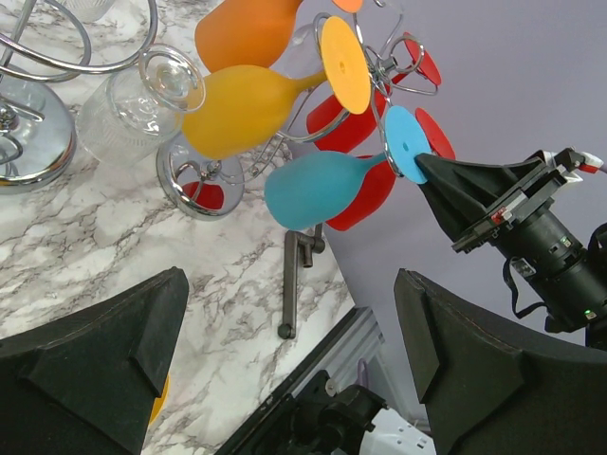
How far back from the lens is point (442, 114)? Report lengths in millimetres. Leave out the unit.
Answer:
618
How far from the camera would you say point (99, 63) is? Report lengths in millimetres. Leave out the unit.
Answer:
501
Find how much deeper point (174, 373) is than point (27, 250) in this image. Report lengths in millimetres. Leave out the unit.
Answer:
86
How far back from the lens is point (191, 318)? Report lengths in millimetres. Leave out the unit.
Answer:
512
Tell me the distance from the viewpoint to point (372, 207). Report lengths in millimetres. Leave out the unit.
Answer:
471
At what distance from the camera does point (317, 240) appear? Report lengths in millimetres. Leave out the unit.
Answer:
726
how far apart point (317, 240) and point (99, 63)
Report lengths in millimetres. Leave out the unit.
Answer:
450
